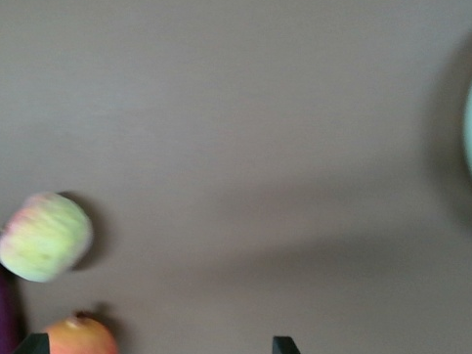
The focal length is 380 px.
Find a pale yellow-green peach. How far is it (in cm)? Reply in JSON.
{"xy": [46, 236], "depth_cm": 31.4}
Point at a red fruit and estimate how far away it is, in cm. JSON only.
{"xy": [83, 346], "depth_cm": 34.1}
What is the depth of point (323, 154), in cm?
34.0
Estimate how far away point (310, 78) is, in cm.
33.1
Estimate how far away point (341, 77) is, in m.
0.327
